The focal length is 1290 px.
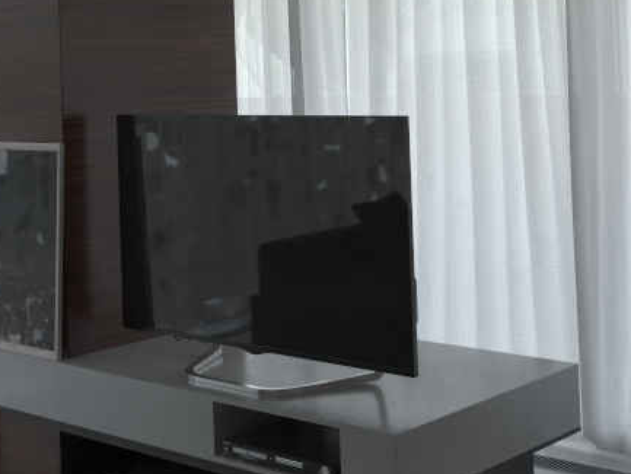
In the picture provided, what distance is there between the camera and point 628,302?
15.1 ft

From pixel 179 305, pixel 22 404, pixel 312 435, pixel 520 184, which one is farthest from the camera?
pixel 520 184

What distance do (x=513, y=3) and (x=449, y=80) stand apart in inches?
17.6

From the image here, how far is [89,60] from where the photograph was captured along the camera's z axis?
14.1 ft

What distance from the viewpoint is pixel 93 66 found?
170 inches

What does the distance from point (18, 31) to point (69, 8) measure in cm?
25

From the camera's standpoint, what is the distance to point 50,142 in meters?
4.31

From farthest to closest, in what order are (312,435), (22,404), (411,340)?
(22,404), (312,435), (411,340)

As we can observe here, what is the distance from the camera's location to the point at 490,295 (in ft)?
16.5

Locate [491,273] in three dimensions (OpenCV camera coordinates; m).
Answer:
(0.68, 0.14, 5.01)

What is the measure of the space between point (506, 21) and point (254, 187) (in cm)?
145

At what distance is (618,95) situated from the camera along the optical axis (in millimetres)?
4486

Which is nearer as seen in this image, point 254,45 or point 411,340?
point 411,340

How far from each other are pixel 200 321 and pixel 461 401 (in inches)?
36.4

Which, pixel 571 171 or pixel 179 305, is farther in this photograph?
pixel 571 171

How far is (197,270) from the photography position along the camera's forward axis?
4.11 m

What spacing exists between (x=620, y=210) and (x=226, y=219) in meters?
1.46

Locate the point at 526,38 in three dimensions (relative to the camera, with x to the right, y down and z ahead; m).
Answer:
(0.79, -0.73, 4.73)

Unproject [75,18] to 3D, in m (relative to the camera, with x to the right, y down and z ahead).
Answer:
(-0.80, -0.72, 4.25)

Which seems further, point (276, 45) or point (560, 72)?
point (276, 45)

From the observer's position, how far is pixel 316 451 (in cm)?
366

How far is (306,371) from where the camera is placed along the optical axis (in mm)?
4046

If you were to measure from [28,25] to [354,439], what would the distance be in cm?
184
